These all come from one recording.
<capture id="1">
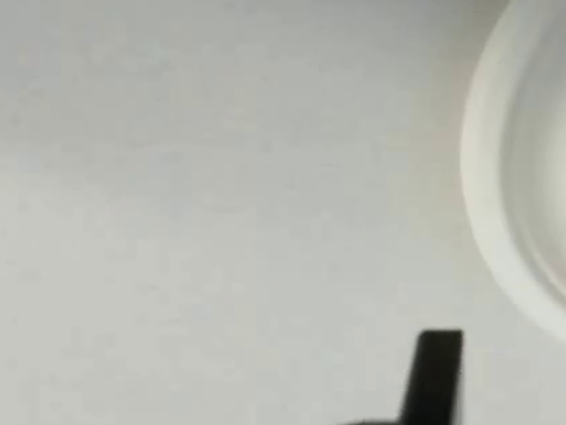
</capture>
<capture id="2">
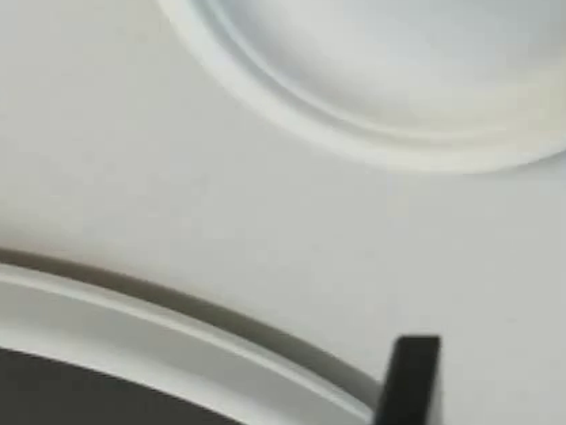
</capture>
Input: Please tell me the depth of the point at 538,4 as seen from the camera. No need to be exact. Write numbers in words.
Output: Two hundred seventy millimetres
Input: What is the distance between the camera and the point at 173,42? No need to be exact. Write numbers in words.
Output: Two hundred ninety-nine millimetres
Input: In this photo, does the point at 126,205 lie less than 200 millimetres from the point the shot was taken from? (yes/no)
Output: No
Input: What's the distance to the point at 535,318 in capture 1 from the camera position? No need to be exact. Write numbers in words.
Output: Two hundred eighty-eight millimetres
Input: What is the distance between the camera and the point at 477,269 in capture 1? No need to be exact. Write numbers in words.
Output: Two hundred eighty-two millimetres
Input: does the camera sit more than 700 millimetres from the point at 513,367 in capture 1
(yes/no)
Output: No
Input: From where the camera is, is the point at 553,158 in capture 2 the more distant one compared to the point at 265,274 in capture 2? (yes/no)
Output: No
